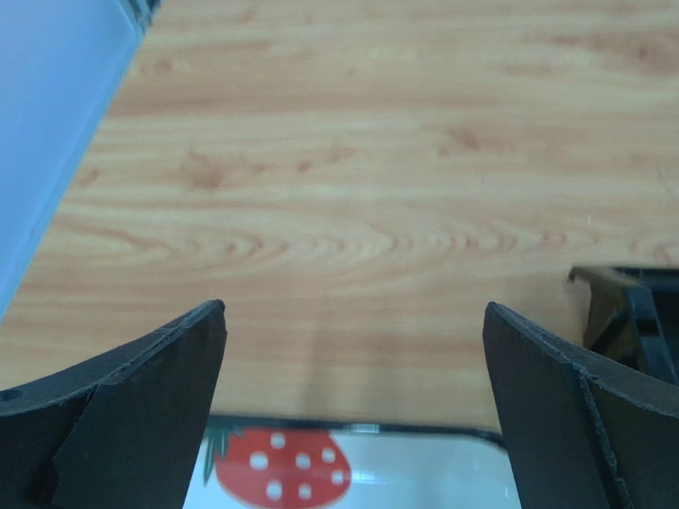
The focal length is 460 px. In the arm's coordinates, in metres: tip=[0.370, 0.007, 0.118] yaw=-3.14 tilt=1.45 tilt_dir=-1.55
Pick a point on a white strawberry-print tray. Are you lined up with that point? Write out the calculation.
White strawberry-print tray: at (281, 464)
Going straight down, the gripper lands at: (377, 405)
Gap right in the image ≈ -0.047 m
Gap up in the image ≈ -0.029 m
Image right, in the arm's axes = (cos(yaw), sin(yaw)) = (cos(-3.14), sin(-3.14)) = (-1.000, -0.002)
Image up, in the arm's axes = (-sin(yaw), cos(yaw)) = (0.002, -1.000)
Move = gap right * image right + gap up * image up = -0.047 * (-1.000, -0.002) + (-0.029) * (0.002, -1.000) = (0.047, 0.029) m
Goal = tip + move = (0.370, 0.007) + (0.047, 0.029) = (0.417, 0.036) m
Distance to move = sqrt(0.047^2 + 0.029^2) = 0.055 m
Lined up (within 0.02 m)? 0.055 >= 0.02, so no
